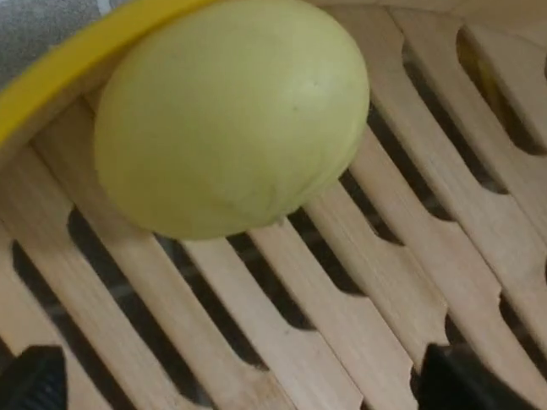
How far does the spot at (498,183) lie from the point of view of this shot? 18.5 centimetres
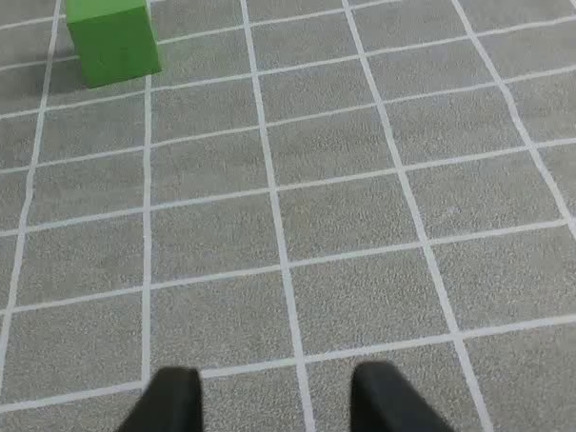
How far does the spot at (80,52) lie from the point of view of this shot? 38.7 centimetres
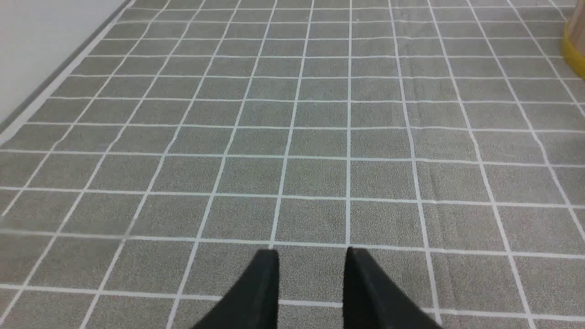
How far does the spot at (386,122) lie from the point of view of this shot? 33.3 centimetres
